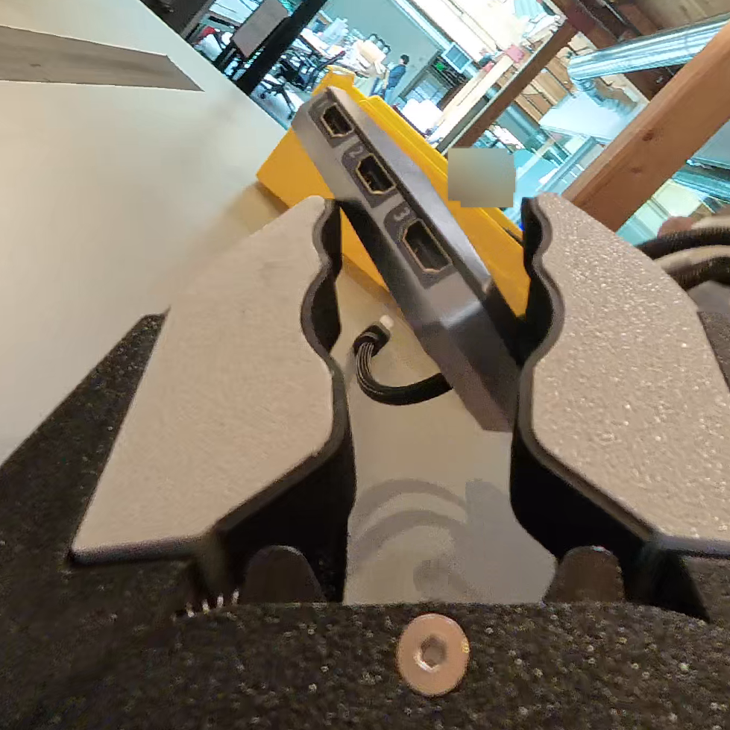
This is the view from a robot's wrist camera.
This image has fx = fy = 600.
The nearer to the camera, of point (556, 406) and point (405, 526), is point (556, 406).
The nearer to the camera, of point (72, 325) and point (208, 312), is point (208, 312).
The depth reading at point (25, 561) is 7 cm.
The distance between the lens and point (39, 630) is 6 cm.
